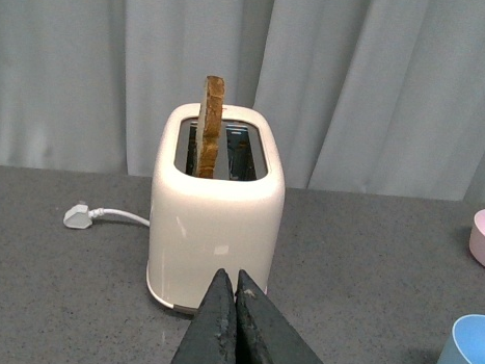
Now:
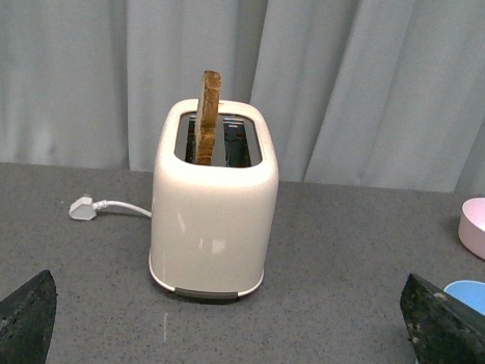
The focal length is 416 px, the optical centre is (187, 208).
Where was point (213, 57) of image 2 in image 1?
[216, 61]
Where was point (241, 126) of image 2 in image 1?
[245, 133]
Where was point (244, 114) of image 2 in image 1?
[248, 121]
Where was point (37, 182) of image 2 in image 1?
[32, 187]
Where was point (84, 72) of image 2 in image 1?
[81, 73]
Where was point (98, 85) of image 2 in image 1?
[95, 87]
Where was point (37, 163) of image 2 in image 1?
[32, 167]
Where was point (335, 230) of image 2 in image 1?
[341, 241]
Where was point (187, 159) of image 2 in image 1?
[188, 168]
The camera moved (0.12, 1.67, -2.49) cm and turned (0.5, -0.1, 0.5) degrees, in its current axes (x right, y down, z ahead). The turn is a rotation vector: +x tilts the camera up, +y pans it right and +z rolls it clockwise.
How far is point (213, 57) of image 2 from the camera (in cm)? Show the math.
Match in image 1: (216, 61)
Lens distortion: small
With the camera's turn undone = (216, 61) rotated by (-0.5, 0.1, -0.5) degrees = (215, 65)
Parallax in y = 65 - 57 = 8 px, too small to triangulate
Estimated depth ≈ 60.5 cm
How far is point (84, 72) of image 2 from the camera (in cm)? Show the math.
Match in image 1: (81, 73)
Lens distortion: small
With the camera's turn undone = (81, 73) rotated by (-0.5, 0.1, -0.5) degrees = (81, 78)
Parallax in y = 78 - 72 = 6 px, too small to triangulate
Estimated depth ≈ 63.8 cm
